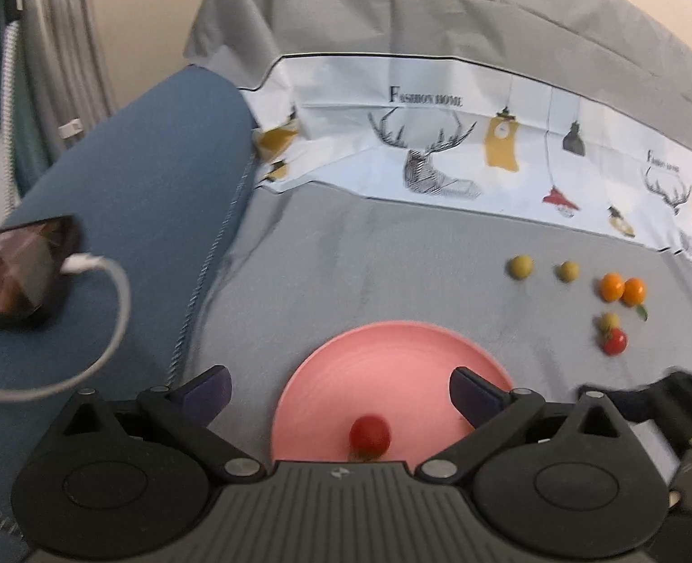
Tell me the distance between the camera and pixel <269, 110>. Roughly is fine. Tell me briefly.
Close to 428 mm.
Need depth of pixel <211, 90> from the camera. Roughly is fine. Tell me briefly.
Roughly 374 mm.
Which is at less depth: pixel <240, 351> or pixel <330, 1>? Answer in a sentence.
Pixel <240, 351> is nearer the lens.
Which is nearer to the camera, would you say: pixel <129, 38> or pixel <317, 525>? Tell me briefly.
Pixel <317, 525>, it seems.
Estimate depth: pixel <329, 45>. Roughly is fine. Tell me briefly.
434 mm.
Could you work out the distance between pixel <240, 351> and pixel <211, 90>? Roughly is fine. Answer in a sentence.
The distance is about 346 mm.
